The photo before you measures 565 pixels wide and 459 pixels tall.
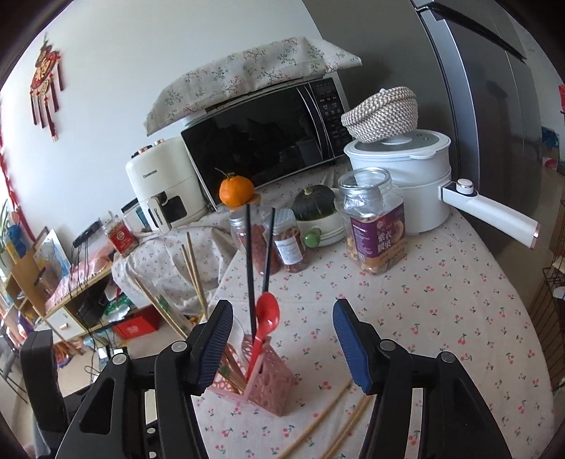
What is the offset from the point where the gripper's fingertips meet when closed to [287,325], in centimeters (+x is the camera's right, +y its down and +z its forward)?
(0.5, 8.9, 21.2)

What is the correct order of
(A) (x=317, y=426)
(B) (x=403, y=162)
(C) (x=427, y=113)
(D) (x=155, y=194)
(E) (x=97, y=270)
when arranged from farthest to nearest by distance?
1. (E) (x=97, y=270)
2. (D) (x=155, y=194)
3. (C) (x=427, y=113)
4. (B) (x=403, y=162)
5. (A) (x=317, y=426)

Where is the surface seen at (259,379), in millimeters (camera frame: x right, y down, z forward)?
(-25, 131, 189)

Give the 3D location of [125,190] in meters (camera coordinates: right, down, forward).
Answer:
(-0.728, -0.269, 0.783)

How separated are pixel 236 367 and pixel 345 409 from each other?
0.459ft

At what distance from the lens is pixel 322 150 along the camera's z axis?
0.564 m

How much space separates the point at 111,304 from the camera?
738 millimetres

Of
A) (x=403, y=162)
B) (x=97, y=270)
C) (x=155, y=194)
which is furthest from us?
(x=97, y=270)

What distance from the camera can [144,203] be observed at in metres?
0.602

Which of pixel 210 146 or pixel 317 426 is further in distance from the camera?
pixel 210 146

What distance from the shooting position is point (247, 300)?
418 millimetres

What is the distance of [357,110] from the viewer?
327 mm

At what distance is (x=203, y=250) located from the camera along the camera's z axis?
63.9 cm

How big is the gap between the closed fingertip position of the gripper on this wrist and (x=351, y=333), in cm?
5.0

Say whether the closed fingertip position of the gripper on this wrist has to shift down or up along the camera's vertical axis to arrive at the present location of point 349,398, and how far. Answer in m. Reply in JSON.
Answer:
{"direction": "down", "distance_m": 0.145}

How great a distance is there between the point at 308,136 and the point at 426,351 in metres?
0.564

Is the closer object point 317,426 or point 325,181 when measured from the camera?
point 317,426

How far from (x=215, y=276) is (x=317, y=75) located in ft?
2.281

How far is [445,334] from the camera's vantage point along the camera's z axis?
0.716 ft

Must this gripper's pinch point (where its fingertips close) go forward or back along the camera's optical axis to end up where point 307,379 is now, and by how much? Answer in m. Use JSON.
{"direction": "forward", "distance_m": 0.124}

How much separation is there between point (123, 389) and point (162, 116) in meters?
0.561

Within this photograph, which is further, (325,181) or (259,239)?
(325,181)

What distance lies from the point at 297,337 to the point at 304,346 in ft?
0.068

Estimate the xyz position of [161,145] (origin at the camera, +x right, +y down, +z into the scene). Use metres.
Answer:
(-0.371, -0.311, 0.527)

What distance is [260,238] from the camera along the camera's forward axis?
16.30 inches

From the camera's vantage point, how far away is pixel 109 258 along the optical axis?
2.266 feet

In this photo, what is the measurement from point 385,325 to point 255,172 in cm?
49.1
